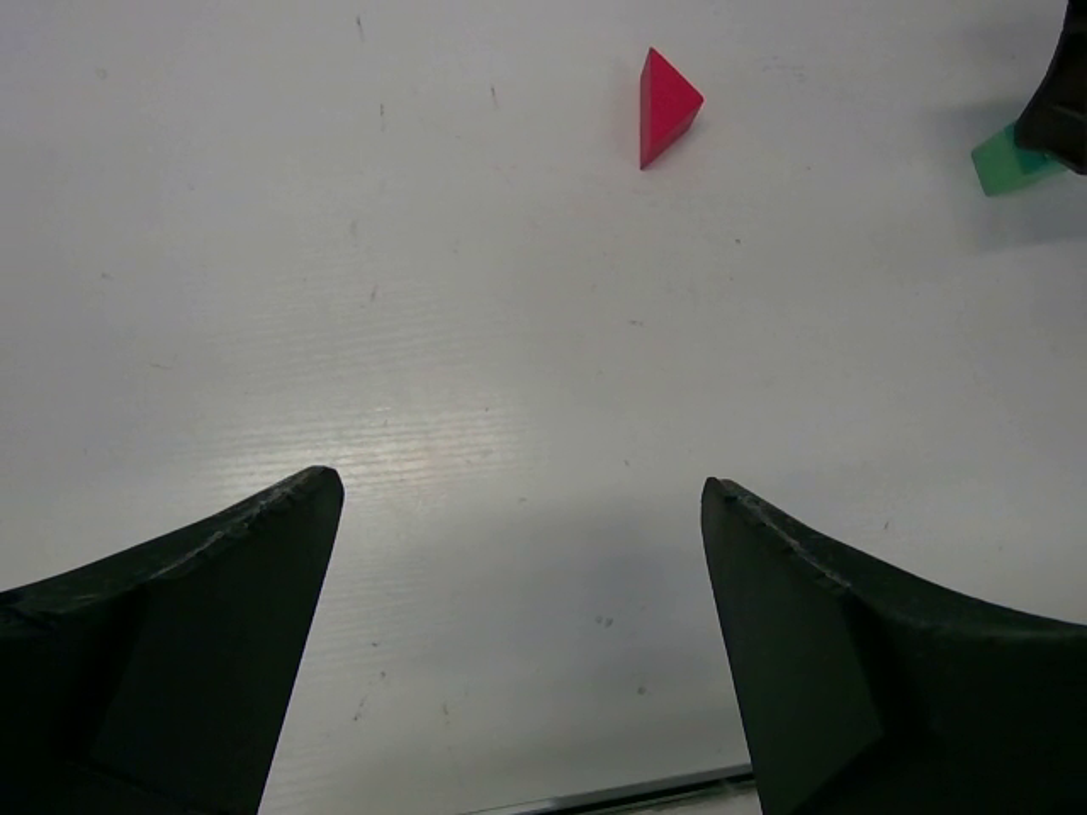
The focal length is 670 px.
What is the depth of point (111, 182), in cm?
35.4
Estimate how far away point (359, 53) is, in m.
0.37
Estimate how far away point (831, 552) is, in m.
0.10
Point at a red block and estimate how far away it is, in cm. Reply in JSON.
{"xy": [670, 97], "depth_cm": 35.5}
